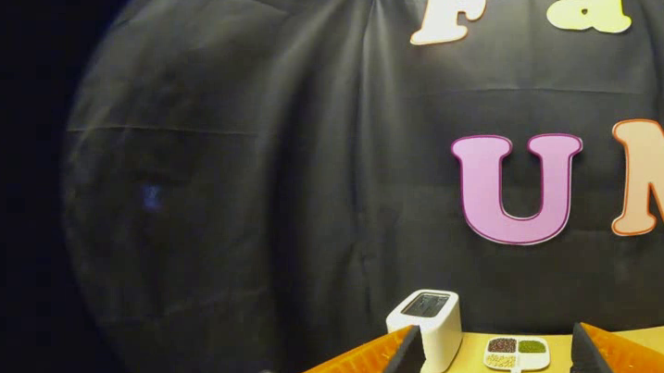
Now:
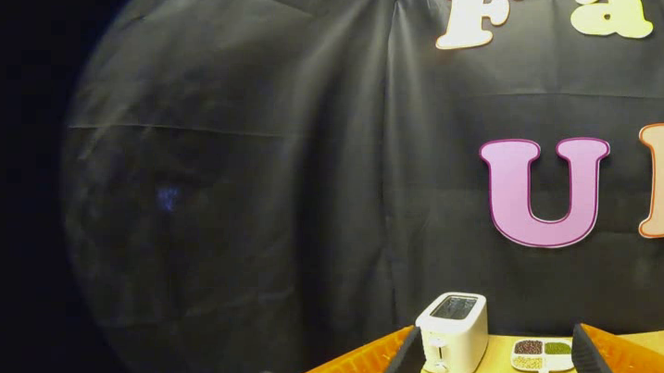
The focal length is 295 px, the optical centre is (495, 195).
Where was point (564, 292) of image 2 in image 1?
[537, 290]
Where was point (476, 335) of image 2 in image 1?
[448, 333]
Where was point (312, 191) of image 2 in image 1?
[285, 188]
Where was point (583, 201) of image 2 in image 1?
[556, 198]
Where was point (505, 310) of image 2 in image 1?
[478, 308]
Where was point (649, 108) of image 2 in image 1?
[625, 104]
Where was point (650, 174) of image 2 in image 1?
[624, 171]
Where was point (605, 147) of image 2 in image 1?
[577, 143]
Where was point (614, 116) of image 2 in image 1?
[589, 111]
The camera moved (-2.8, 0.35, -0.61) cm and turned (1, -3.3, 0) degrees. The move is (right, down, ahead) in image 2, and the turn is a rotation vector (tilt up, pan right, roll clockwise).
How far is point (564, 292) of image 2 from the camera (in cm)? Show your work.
Match in image 1: (537, 290)
Lens distortion: too large to triangulate
Estimated depth ≈ 69.2 cm
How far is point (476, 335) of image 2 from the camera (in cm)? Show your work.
Match in image 1: (448, 333)
Lens distortion: too large to triangulate
Estimated depth ≈ 56.3 cm
